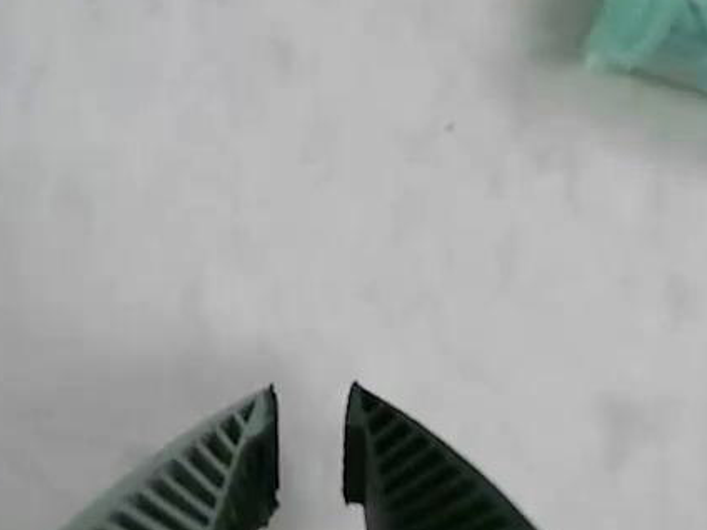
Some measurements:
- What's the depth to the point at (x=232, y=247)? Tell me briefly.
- Looking through the camera, the point at (x=232, y=247) is about 6.9 inches away.
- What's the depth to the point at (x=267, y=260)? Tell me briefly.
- Looking through the camera, the point at (x=267, y=260) is about 6.9 inches away.
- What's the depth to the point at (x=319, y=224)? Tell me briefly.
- Looking through the camera, the point at (x=319, y=224) is about 7.0 inches away.
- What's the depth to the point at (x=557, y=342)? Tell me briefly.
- Looking through the camera, the point at (x=557, y=342) is about 6.7 inches away.
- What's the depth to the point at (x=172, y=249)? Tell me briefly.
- Looking through the camera, the point at (x=172, y=249) is about 6.9 inches away.
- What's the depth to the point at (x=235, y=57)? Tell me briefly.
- Looking through the camera, the point at (x=235, y=57) is about 7.3 inches away.
